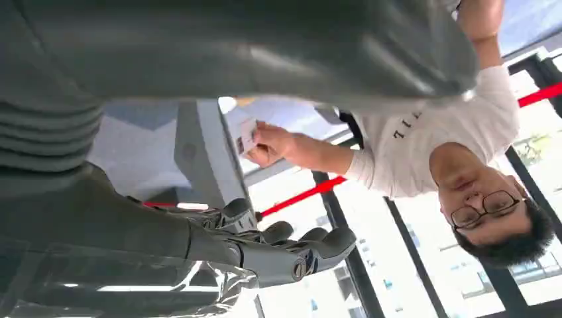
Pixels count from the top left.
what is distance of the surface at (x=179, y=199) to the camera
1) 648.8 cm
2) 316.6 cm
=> 2
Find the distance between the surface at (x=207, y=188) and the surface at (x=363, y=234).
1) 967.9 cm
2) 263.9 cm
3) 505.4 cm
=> 2
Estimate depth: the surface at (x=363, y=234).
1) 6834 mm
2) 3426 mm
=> 2
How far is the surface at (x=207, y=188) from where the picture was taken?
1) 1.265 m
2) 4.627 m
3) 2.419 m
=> 1
